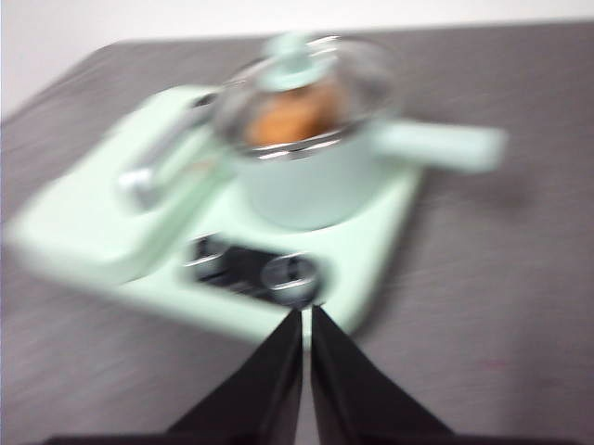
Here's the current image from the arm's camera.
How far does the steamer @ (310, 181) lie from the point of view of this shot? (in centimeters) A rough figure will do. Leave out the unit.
32

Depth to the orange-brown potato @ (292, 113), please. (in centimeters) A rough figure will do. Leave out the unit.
34

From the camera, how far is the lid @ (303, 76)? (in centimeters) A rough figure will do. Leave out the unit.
32

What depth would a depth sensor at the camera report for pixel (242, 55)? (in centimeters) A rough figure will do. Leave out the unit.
77

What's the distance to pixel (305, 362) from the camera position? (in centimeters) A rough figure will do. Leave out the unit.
33

